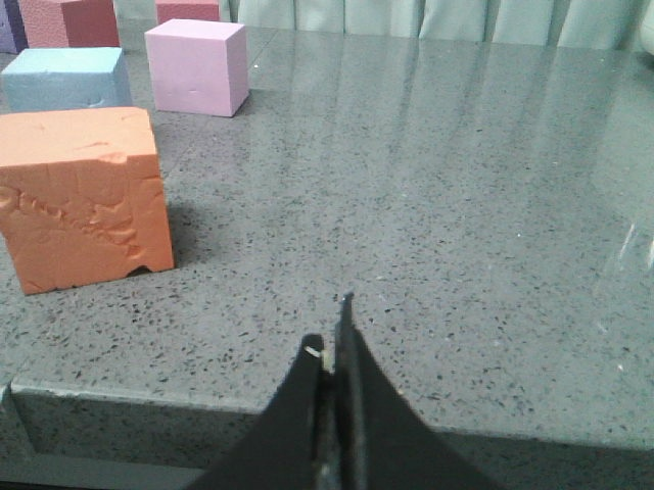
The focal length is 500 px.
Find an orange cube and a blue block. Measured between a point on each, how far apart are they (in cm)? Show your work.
Orange cube: at (85, 219), depth ≈ 20.8 cm
Blue block: at (48, 79), depth ≈ 29.3 cm
Offset across the image ≈ 10.3 cm
Depth offset = 29.3 - 20.8 = 8.5 cm
Distance = √(offset across the image² + depth offset²) = √(10.3² + 8.5²) = 13.4 cm
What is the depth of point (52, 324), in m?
0.203
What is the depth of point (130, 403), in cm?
17.5
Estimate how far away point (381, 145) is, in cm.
37.5
